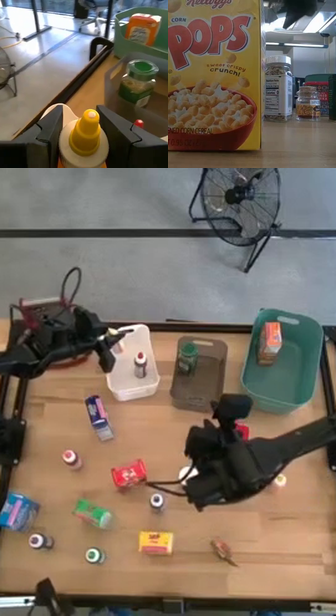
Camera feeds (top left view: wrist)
Input: Not the length, the width: how wide is the green-lidded jar @ <137, 84> (mm)? Format: JSON
Output: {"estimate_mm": 53}
Input: Length of the green-lidded jar @ <137, 84> (mm)? Format: JSON
Output: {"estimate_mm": 75}
Input: Estimate the distance from the camera to the green-lidded jar @ <137, 84>. Give it in mm. Format: JSON
Output: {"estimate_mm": 246}
